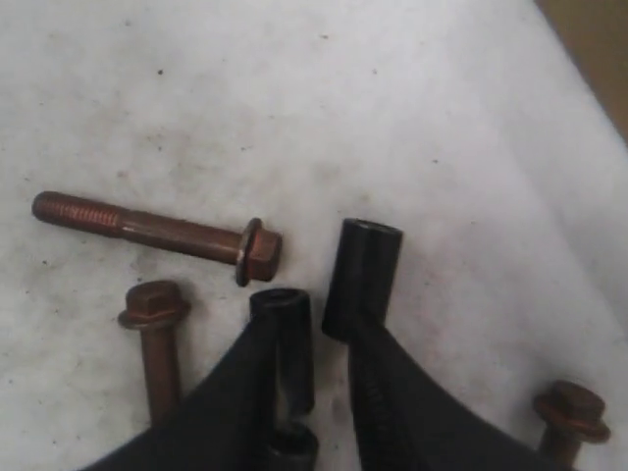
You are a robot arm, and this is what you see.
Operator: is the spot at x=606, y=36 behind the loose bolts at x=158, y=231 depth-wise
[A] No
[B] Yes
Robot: [A] No
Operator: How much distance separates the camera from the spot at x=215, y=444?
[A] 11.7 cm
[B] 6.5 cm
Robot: [B] 6.5 cm
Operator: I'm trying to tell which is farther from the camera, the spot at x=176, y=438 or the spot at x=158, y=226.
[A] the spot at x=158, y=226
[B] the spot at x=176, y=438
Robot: [A] the spot at x=158, y=226
